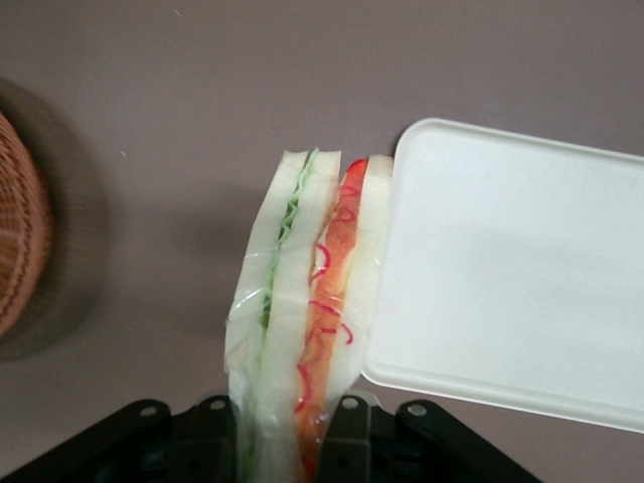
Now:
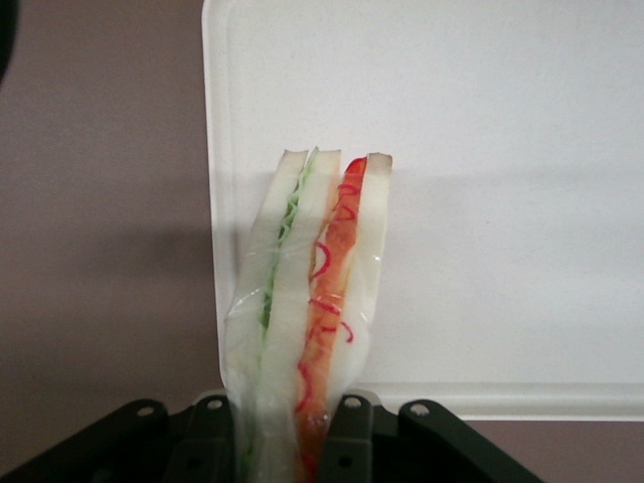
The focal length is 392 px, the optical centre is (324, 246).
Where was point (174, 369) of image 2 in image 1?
hidden
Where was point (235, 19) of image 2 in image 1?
[411, 142]
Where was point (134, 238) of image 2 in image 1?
hidden
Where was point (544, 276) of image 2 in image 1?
[560, 328]
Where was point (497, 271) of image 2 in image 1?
[532, 320]
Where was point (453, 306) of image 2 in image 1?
[501, 336]
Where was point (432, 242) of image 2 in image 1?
[497, 295]
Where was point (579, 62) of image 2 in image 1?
[605, 208]
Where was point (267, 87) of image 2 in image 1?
[420, 185]
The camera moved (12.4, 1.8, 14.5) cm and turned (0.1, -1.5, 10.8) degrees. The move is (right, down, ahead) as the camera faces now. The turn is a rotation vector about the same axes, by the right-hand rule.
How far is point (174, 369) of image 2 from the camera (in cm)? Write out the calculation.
Same point in image 1: hidden, so can't triangulate
Depth by eye ≈ 25.9 cm
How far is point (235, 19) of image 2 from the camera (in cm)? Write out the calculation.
Same point in image 1: (411, 142)
Lens distortion: small
Corrected for the turn = (411, 142) rotated by (-0.1, 1.5, -10.8) degrees = (401, 127)
Shift in x = 401 − 235 = 166 px
Pixels from centre = 401 − 324 = 77 px
Depth = (focal length × move right − pixels from centre × move ahead) / shift = (392 × 12.4 − 77 × 14.5) / 166 = (4860.8 − 1116.5) / 166 = 3744.3 / 166 = 22.6 cm
